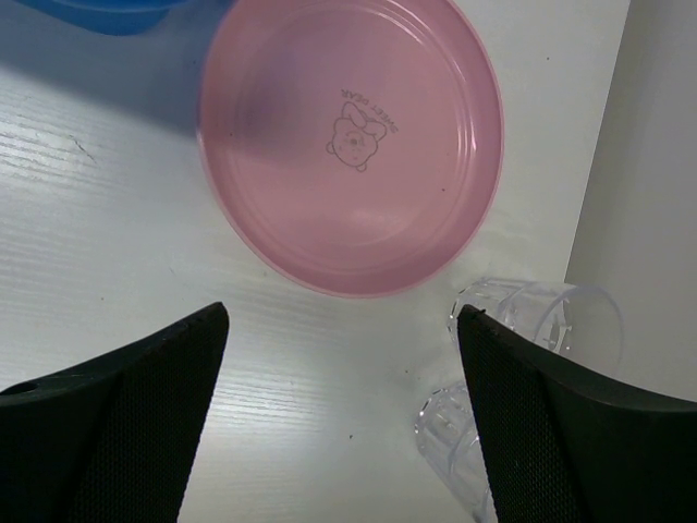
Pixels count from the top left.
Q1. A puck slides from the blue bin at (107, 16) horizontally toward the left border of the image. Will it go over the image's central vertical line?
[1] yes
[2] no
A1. [2] no

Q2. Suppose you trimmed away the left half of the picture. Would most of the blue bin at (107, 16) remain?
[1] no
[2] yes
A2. [1] no

